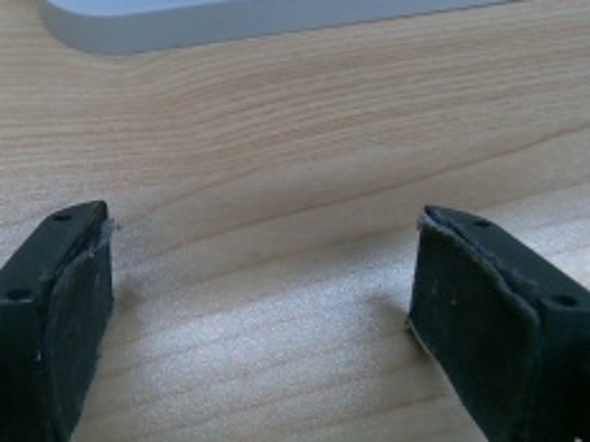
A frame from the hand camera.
Using depth, how far is the spot at (479, 41) from the spot at (512, 298)? Give it in cm.
10.2 centimeters
Range to the spot at (179, 369)? Give it in cm.
10.0 centimeters
depth of the spot at (479, 41)
Give it in cm.
15.6 centimeters
So how far away from us is the spot at (108, 77) in this picture? Give it in cm.
13.1 centimeters
What's the camera depth reading for the spot at (247, 285)? Give it in cm.
11.0 centimeters
how far between the spot at (453, 250) and the spot at (108, 77)
Give it in cm.
9.1 centimeters
Estimate the camera's range to the spot at (512, 298). Give it in cm.
7.4 centimeters
